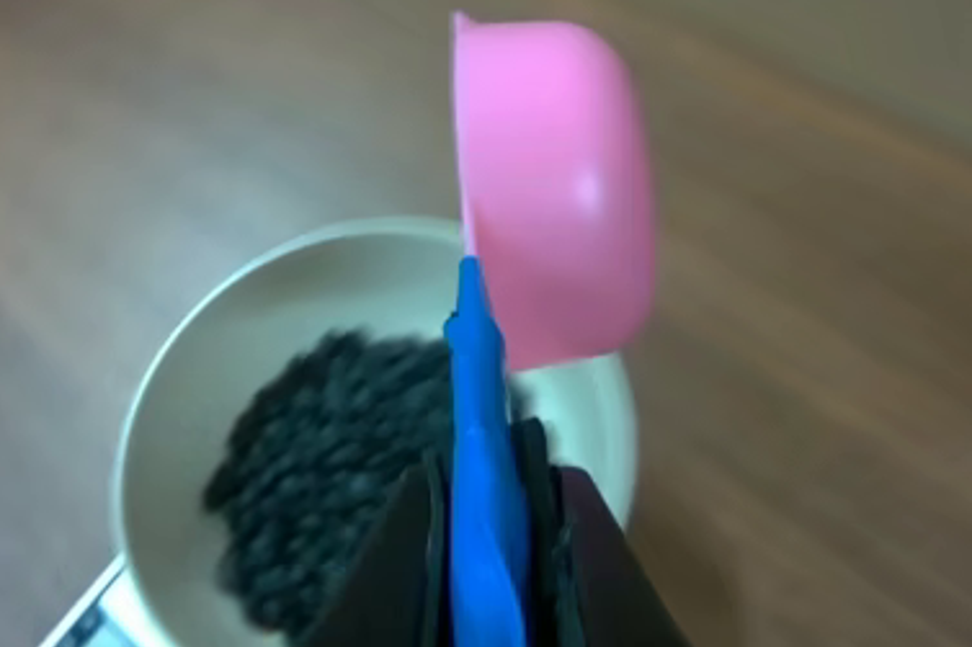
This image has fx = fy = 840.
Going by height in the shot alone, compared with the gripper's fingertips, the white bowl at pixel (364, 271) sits higher.
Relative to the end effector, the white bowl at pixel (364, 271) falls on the left.
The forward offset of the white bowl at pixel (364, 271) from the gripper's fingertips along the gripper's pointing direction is 224 millimeters.
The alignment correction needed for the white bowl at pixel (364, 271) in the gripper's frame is 57 millimeters left and 95 millimeters down.
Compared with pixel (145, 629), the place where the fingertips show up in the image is higher.
